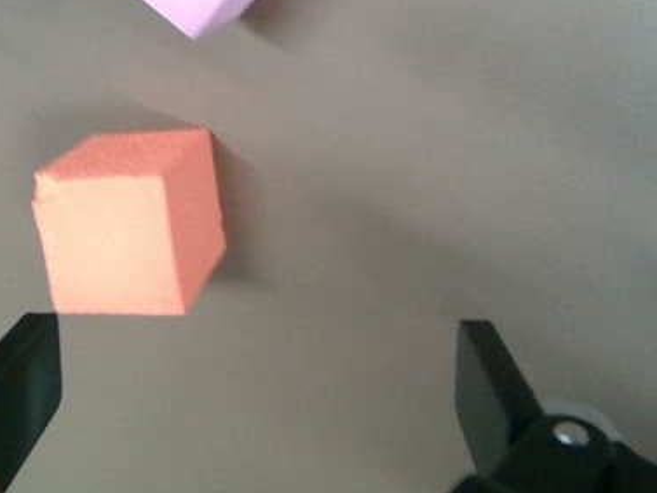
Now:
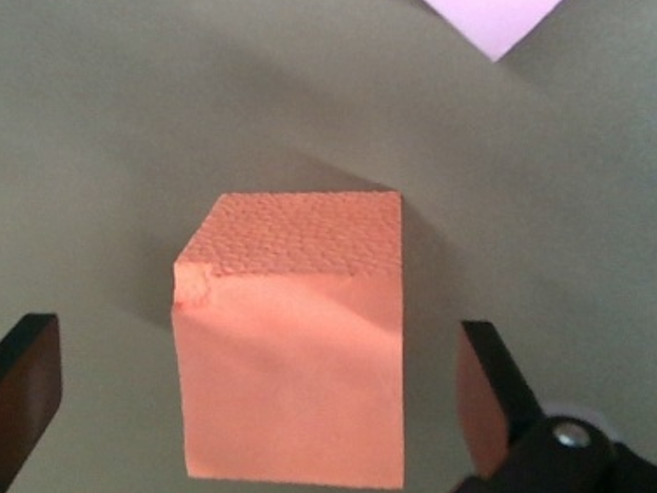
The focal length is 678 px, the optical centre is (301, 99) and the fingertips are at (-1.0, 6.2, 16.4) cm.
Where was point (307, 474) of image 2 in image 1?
[126, 307]
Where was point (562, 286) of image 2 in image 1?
[322, 187]
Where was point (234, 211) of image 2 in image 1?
[93, 145]
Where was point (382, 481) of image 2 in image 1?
[171, 309]
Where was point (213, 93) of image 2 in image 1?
[81, 67]
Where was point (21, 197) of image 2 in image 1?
out of view
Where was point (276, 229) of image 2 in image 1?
[111, 153]
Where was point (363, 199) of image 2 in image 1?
[180, 134]
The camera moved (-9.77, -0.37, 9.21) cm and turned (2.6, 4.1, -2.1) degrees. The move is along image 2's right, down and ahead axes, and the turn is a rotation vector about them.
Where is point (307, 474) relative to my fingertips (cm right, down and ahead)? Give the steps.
Same point in image 1: (126, 307)
Lens distortion: small
Without the rotation = (126, 307) rotated by (-2.6, -4.1, 2.1) degrees = (62, 338)
Shift in x = 62 − 307 = -245 px
Pixels from centre = 62 − 301 = -239 px
Depth = (focal length × move right − pixels from centre × move ahead) ÷ shift = (678 × (-9.77) − (-239) × 9.21) ÷ (-245) = (-6624.06 − (-2201.19)) ÷ (-245) = -4422.87 ÷ (-245) = 18.1 cm
Right of the camera ≈ 0.2 cm
Down from the camera ≈ 10.2 cm
Offset = (right, down, depth) − fingertips = (0.2, 10.2, 18.1) − (-1.0, 6.2, 16.4) = (1.2, 4.0, 1.7) cm
Would closing now pinch that exact spot? no
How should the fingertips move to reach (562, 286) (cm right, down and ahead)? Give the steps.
Same point in image 1: (322, 187)
Lens distortion: small
Without the rotation = (322, 187) rotated by (-2.6, -4.1, 2.1) degrees = (270, 218)
Shift in x = 270 − 562 = -292 px
Pixels from centre = 270 − 301 = -31 px
Depth = (focal length × move right − pixels from centre × move ahead) ÷ shift = (678 × (-9.77) − (-31) × 9.21) ÷ (-292) = (-6624.06 − (-285.51)) ÷ (-292) = -6338.55 ÷ (-292) = 21.7 cm
Right of the camera = (x − centre x) × depth ÷ focal length = (562 − 301) × 21.7 ÷ 678 = 8.4 cm
Down from the camera = (y − centre y) × depth ÷ focal length = (286 − 99) × 21.7 ÷ 678 = 6.0 cm
Offset = (right, down, depth) − fingertips = (8.4, 6.0, 21.7) − (-1.0, 6.2, 16.4) = (9.4, -0.2, 5.3) cm
Would closing now pinch that exact spot? no
